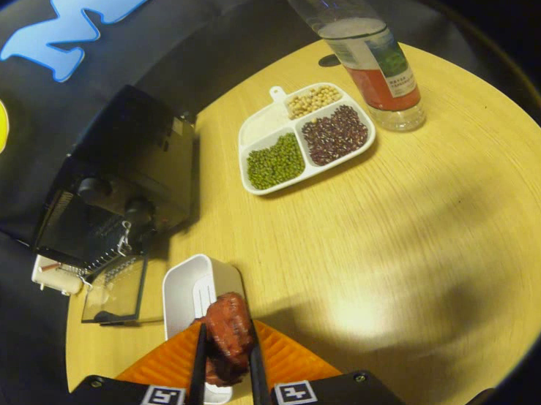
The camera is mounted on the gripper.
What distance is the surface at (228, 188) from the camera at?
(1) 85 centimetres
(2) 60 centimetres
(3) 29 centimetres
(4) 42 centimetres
3

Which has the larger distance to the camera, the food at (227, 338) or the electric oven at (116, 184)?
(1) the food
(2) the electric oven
2

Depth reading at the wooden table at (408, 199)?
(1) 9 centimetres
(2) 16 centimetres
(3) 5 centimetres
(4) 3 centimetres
2

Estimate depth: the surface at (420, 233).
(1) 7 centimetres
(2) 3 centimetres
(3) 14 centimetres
3

